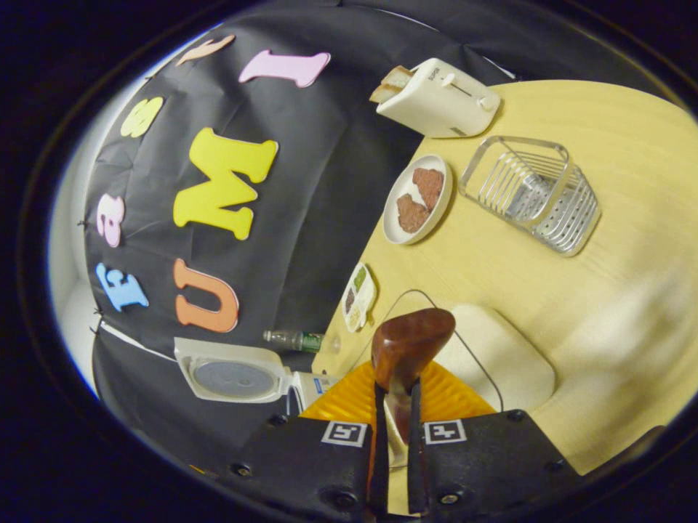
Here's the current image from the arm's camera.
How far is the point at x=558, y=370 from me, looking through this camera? Approx. 11.9 centimetres.
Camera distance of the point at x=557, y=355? Approx. 12.7 centimetres.
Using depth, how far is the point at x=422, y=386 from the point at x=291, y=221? Approx. 69.8 centimetres.
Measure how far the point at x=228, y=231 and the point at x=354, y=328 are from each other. Approx. 54.2 centimetres.
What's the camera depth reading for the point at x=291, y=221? Approx. 72.1 centimetres.
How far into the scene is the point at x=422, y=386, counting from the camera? Approx. 9.3 centimetres.
